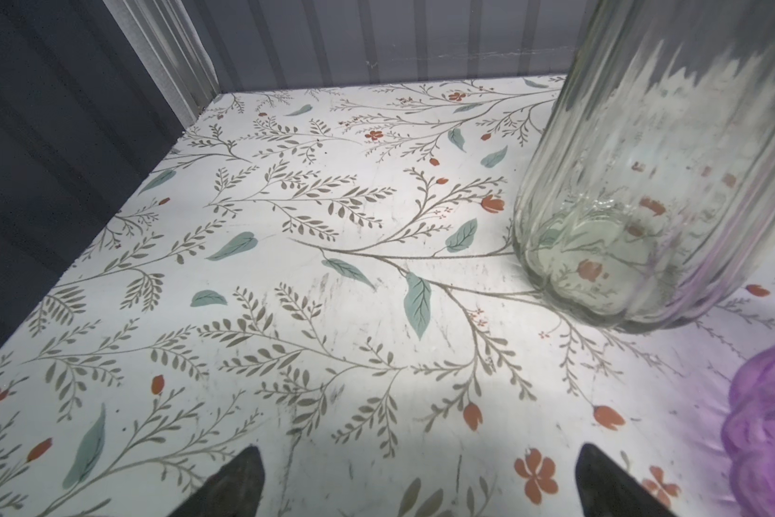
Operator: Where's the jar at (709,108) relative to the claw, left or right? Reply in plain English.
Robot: In this image, the jar at (709,108) sits on the gripper's right.
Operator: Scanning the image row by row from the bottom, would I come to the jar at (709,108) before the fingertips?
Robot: No.
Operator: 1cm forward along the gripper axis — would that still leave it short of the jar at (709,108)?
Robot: Yes
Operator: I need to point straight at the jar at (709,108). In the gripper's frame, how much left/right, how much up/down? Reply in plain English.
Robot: In the gripper's frame, pointing the fingers straight at the jar at (709,108) calls for a shift of 8.0cm right and 8.9cm up.
